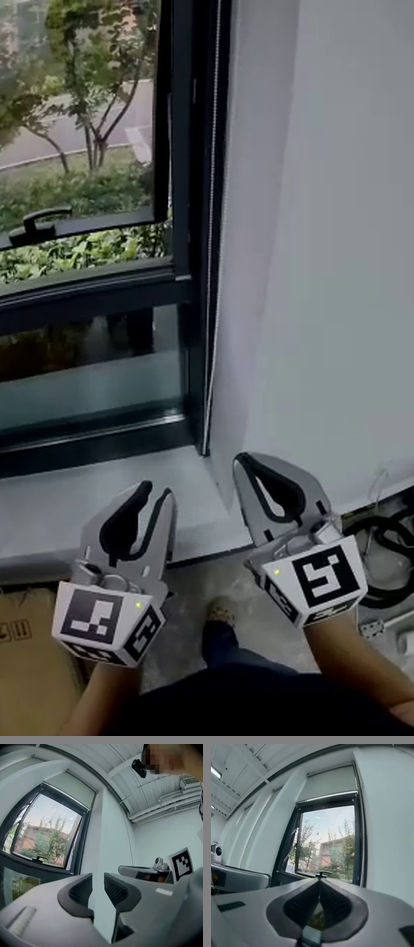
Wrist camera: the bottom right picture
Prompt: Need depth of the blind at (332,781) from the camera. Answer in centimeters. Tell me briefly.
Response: The blind at (332,781) sits 82.0 centimeters from the camera.

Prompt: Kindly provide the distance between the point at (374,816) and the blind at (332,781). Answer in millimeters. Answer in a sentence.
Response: In the real scene, the point at (374,816) and the blind at (332,781) are separated by 835 millimeters, point to point.

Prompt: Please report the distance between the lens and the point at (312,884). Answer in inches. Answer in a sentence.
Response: The point at (312,884) appears at a camera distance of 3.9 inches.

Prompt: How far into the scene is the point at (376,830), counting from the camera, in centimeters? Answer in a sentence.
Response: Seen from the camera, the point at (376,830) lies at a depth of 25.9 centimeters.

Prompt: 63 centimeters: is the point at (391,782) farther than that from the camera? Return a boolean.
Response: false

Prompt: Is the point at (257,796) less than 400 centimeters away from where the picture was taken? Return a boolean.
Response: true

